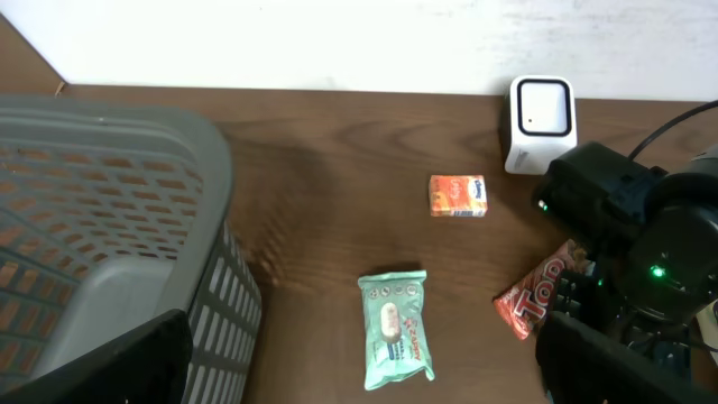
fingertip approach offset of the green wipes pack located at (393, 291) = 10.6 in
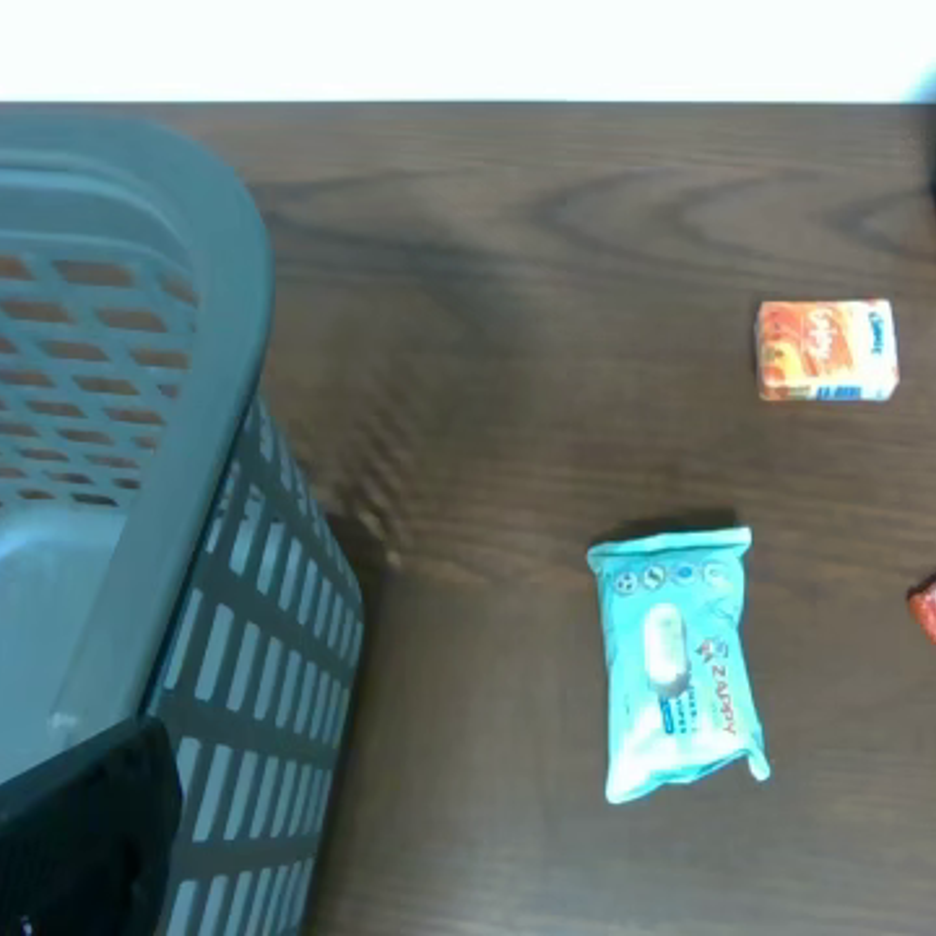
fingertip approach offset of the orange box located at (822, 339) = 15.4 in
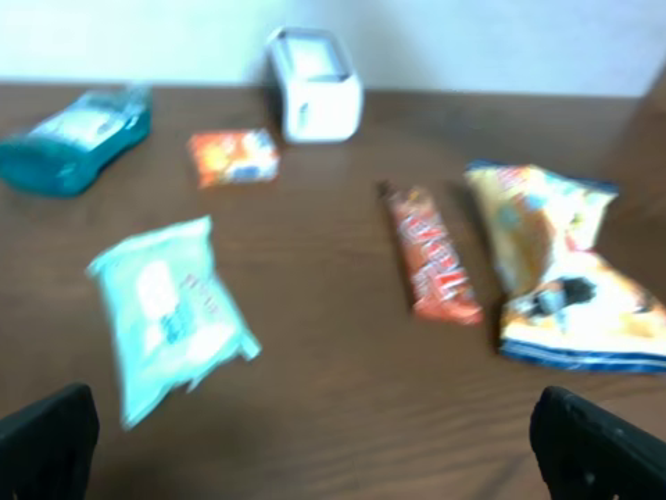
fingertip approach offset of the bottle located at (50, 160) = 11.1 in
